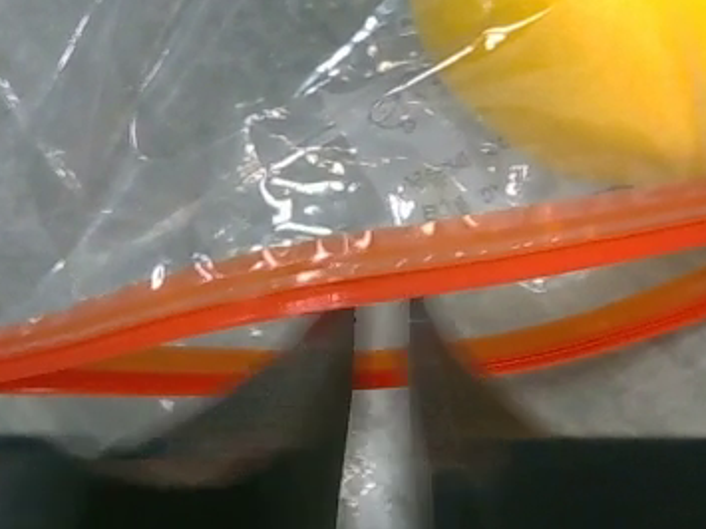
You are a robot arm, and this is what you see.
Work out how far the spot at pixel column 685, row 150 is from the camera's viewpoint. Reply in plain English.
Estimated at 152 mm.
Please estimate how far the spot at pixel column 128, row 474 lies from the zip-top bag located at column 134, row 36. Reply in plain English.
209 mm
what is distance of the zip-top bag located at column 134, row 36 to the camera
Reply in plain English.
229 mm.
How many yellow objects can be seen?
Just one
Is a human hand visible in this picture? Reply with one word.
No
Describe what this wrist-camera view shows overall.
A clear plastic bag with an orange-red zip closure lies across a grey surface, its opening edges slightly parted. A smooth yellow object is visible at the upper right, and the gripper's dark fingers reach in from the bottom of the view.
